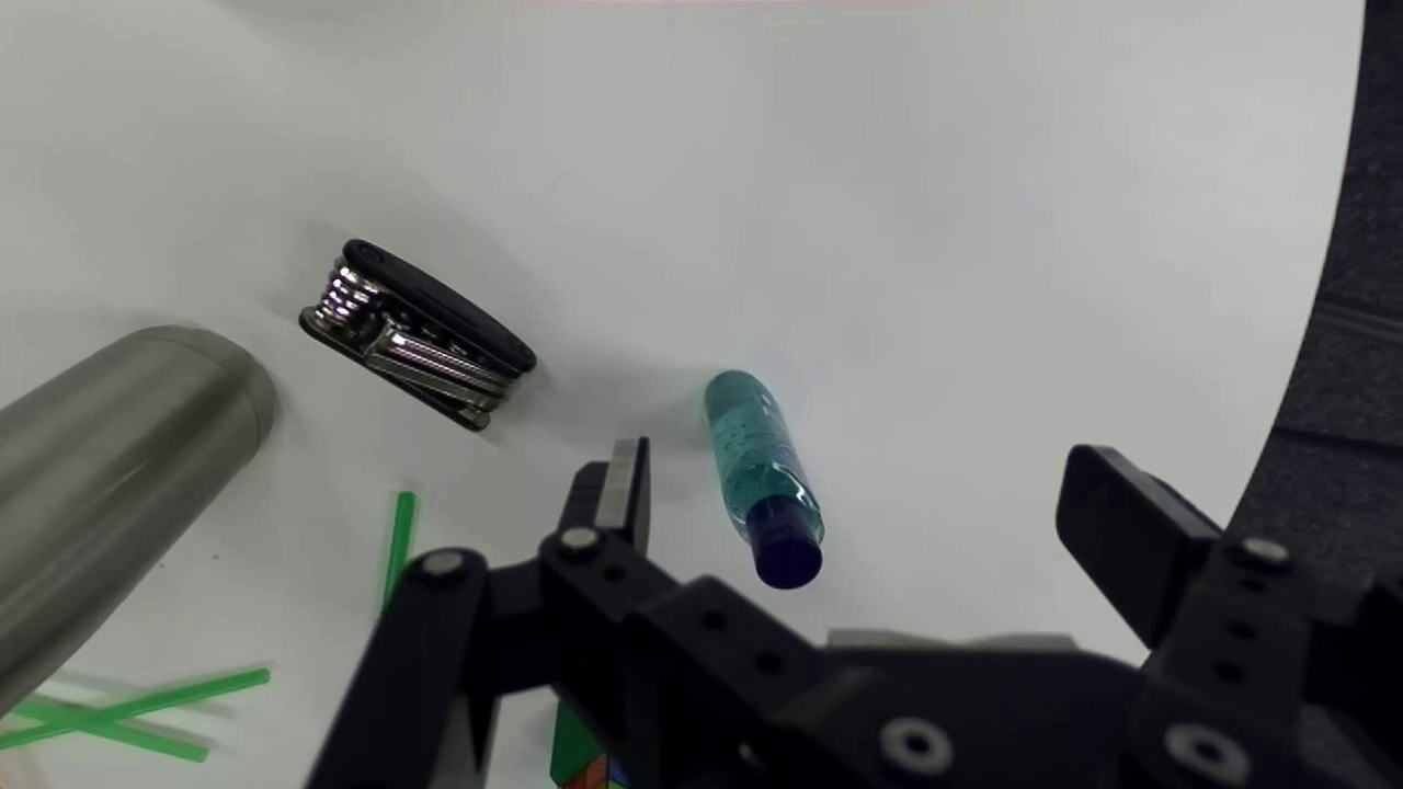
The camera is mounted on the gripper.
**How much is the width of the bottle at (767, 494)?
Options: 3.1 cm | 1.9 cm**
3.1 cm

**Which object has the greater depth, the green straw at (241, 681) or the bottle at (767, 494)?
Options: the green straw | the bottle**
the green straw

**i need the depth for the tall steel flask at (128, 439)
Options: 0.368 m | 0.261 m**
0.261 m

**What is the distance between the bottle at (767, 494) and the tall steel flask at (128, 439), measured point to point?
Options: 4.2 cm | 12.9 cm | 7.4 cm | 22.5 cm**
22.5 cm

